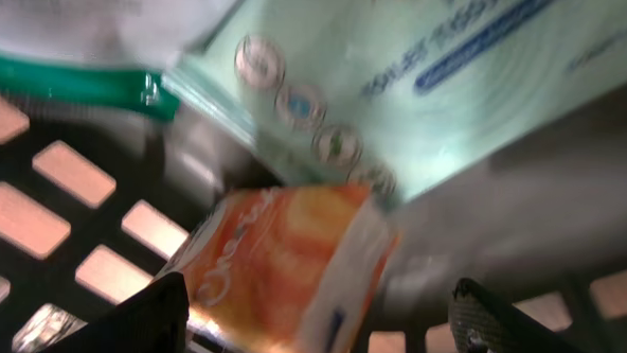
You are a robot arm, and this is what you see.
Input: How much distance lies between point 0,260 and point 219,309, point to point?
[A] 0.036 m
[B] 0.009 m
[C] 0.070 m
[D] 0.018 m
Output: C
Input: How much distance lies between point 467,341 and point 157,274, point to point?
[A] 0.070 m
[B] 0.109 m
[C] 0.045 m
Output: B
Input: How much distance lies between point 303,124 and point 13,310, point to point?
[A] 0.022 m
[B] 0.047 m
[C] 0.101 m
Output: C
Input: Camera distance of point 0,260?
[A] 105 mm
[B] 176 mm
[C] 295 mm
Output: A
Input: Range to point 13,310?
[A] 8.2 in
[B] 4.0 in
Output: B
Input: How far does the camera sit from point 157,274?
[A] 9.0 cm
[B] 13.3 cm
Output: B
